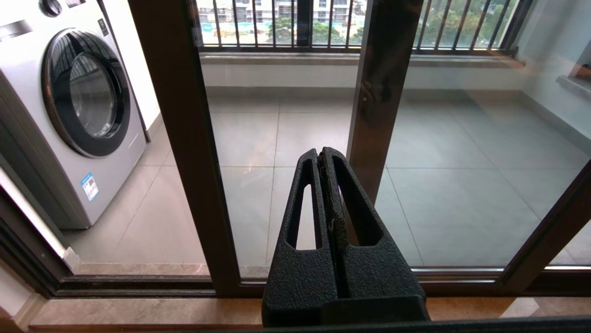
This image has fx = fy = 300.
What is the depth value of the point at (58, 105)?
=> About 96cm
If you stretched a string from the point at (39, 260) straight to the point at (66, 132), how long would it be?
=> About 42cm
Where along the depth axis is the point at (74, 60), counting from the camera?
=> About 101cm
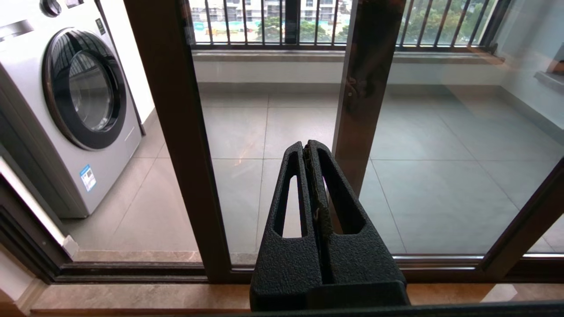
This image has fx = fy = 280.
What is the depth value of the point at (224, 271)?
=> About 93cm
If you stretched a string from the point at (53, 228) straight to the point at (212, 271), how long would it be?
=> About 56cm
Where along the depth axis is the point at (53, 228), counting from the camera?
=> About 95cm
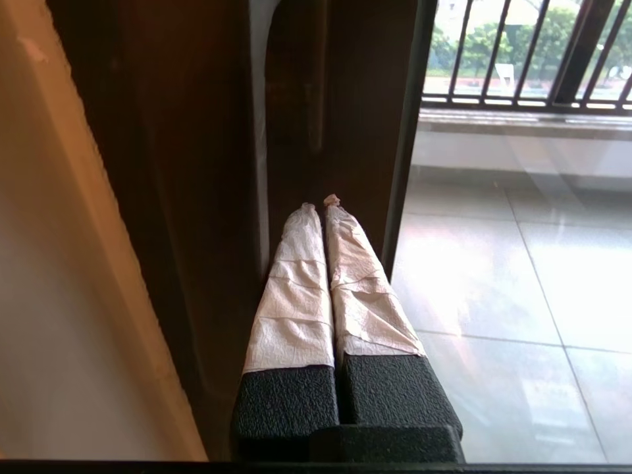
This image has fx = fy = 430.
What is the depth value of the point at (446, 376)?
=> About 126cm
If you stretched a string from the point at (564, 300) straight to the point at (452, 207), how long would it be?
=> About 58cm
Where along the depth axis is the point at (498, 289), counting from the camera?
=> About 153cm
